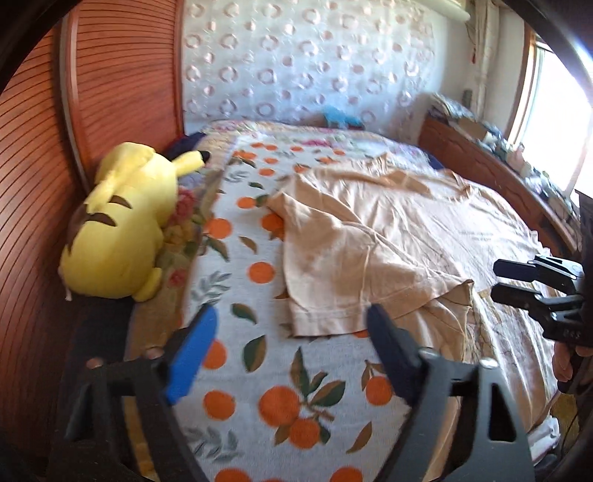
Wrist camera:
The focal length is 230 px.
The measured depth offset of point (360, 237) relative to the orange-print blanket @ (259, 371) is 3.3 in.
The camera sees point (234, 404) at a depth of 4.2 in.
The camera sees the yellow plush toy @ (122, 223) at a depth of 12.8 in.
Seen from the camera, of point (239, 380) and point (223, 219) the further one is point (223, 219).
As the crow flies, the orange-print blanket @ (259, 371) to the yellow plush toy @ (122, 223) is 14.3 in.
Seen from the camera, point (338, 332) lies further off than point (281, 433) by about 1.9 in.
